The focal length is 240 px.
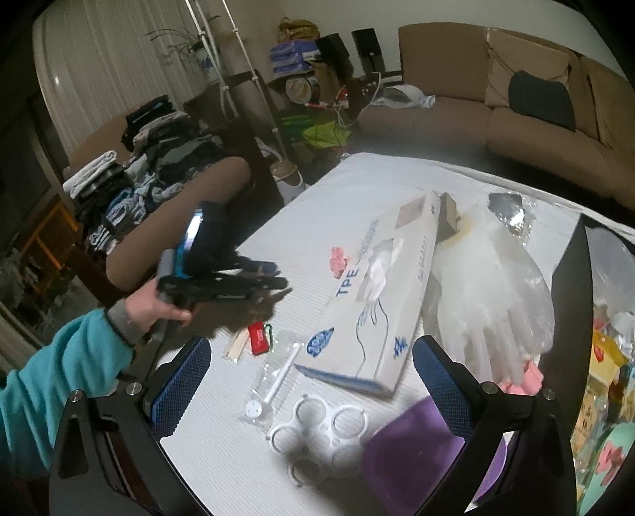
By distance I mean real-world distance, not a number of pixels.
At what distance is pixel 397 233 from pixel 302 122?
4.732ft

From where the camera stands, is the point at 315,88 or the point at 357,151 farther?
the point at 315,88

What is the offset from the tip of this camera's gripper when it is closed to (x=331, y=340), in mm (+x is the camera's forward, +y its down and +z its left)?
(118, 45, -20)

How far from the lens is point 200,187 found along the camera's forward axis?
81.8cm

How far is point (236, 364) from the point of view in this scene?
30.4 cm

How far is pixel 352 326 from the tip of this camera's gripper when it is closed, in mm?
122

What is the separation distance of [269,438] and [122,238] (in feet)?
2.808

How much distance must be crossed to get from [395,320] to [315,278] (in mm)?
190

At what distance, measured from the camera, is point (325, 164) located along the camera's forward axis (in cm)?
144.6

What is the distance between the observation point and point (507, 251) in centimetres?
19.8

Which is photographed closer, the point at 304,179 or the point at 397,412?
the point at 397,412

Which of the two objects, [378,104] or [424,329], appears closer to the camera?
[424,329]

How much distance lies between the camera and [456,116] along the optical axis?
2.480 ft

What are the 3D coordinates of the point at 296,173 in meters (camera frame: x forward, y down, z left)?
(1.284, -0.494, 0.080)

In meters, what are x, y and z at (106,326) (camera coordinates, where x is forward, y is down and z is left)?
(0.234, 0.084, 0.272)

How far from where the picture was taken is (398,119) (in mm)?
874

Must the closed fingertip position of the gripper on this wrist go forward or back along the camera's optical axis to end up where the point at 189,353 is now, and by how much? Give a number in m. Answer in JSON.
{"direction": "back", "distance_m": 0.039}

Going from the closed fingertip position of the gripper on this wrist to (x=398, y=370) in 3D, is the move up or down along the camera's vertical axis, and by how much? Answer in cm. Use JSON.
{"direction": "down", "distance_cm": 5.1}

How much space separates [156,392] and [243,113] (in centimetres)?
116.3

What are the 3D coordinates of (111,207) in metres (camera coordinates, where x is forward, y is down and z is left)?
(0.645, -0.200, 0.717)

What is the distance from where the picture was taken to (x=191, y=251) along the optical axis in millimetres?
250

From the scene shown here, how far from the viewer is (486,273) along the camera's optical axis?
7.76 inches

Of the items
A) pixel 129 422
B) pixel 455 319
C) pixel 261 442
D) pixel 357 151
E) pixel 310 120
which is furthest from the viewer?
pixel 310 120

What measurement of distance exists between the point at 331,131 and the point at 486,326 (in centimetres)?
133.5

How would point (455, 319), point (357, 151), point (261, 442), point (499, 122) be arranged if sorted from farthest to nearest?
point (357, 151), point (499, 122), point (261, 442), point (455, 319)

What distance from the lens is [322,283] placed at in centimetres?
36.2

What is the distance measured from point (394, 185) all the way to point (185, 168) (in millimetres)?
796
